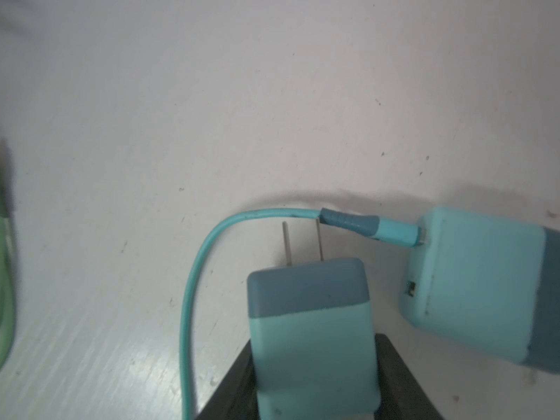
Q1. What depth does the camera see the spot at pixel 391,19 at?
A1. 11.6cm

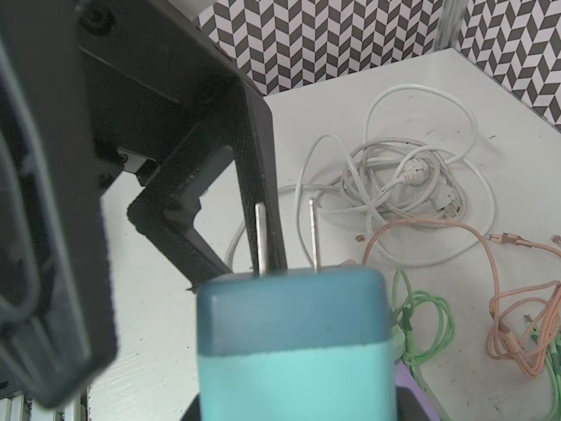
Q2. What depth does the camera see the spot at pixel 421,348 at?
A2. 37.6cm

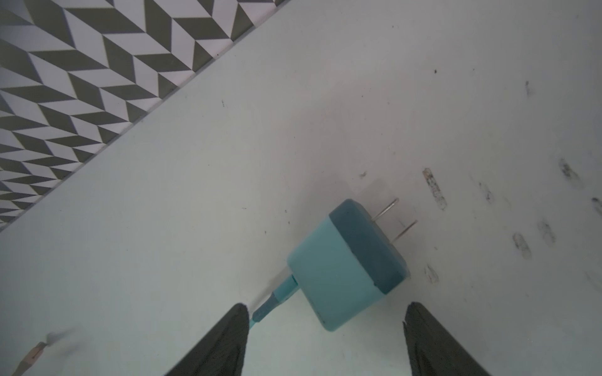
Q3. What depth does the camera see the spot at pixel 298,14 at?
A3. 16.1cm

